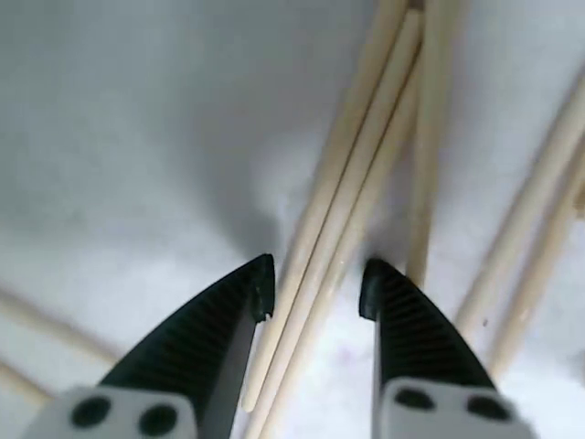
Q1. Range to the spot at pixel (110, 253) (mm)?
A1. Around 117 mm

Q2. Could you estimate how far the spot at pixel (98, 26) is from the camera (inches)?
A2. Around 3.5 in

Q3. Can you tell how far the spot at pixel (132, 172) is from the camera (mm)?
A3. Around 104 mm

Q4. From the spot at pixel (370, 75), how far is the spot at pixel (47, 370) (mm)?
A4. Around 141 mm

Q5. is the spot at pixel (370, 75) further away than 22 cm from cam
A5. Nope

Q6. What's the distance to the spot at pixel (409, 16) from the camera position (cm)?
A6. Around 8.5 cm

